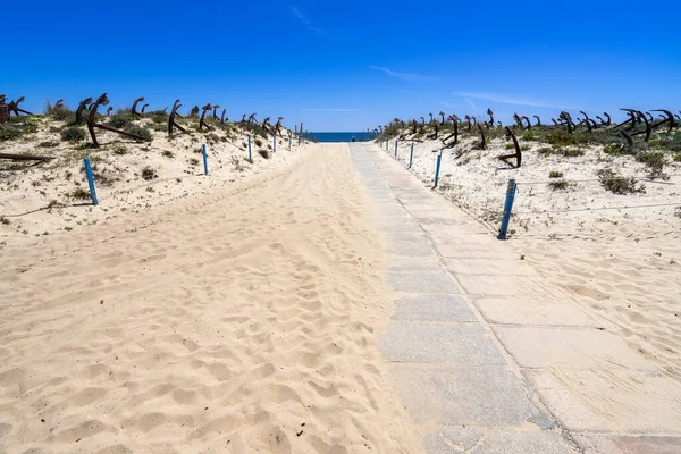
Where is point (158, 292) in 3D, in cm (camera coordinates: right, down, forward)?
(-256, 92, 457)

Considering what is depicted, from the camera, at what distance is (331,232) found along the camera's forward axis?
7.07m

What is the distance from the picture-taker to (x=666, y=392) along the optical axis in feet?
9.52

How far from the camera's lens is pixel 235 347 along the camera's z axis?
344 centimetres

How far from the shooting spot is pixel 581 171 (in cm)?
1068

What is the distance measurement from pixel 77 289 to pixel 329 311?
12.1ft

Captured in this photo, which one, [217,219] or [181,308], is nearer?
[181,308]

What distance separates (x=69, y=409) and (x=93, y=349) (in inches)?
32.1

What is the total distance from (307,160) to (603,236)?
17852mm

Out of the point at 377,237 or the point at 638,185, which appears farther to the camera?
the point at 638,185

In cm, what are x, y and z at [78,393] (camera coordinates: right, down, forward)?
(-231, 147, 287)

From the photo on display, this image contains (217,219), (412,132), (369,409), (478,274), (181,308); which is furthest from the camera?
(412,132)

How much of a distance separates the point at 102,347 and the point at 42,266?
3391 millimetres

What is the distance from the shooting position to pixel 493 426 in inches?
102

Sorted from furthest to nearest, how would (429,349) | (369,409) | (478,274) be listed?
(478,274)
(429,349)
(369,409)

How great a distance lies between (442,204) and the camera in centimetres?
953

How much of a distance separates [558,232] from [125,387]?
776 centimetres

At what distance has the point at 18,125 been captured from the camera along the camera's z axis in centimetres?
1430

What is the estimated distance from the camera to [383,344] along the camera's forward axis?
3.56 metres

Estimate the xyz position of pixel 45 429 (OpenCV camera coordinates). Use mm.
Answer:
(-2302, 1584, 2545)

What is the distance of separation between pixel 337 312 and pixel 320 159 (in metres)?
18.9

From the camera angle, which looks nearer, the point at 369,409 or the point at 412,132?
the point at 369,409

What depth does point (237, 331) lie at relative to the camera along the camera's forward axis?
12.2 ft
